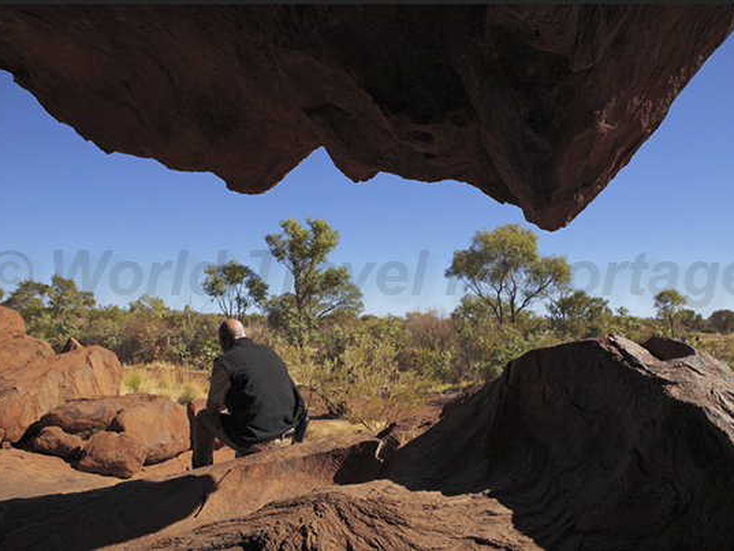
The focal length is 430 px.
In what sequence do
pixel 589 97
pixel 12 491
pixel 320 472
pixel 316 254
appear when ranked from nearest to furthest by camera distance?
pixel 589 97, pixel 320 472, pixel 12 491, pixel 316 254

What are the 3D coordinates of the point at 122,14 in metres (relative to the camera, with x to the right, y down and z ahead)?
(-1.63, -1.74, 2.93)

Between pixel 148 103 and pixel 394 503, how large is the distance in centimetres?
382

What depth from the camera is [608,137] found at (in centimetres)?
276

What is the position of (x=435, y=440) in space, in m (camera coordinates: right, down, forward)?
(0.51, 1.24, 3.25)

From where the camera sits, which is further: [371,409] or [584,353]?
[371,409]

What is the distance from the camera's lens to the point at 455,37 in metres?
2.69

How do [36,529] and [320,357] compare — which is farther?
[320,357]

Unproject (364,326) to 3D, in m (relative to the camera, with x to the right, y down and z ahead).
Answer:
(-0.11, 2.22, 18.99)

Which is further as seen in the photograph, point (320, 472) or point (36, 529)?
point (320, 472)

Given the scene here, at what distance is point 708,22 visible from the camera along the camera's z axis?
2315 mm

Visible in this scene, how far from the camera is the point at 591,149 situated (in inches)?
109

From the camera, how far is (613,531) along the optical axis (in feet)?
6.10

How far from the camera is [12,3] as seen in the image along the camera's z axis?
289 centimetres

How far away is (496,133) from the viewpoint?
2841 millimetres

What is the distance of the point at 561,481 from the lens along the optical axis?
225cm

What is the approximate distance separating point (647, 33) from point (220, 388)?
3.73m

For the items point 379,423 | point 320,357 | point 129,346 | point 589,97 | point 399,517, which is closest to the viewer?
point 399,517

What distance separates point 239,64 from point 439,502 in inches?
128

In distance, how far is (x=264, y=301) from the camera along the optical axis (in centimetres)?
2540

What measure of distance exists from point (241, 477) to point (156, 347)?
16.6 meters

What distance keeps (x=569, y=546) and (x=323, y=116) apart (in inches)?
128

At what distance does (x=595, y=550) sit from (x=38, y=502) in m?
3.56
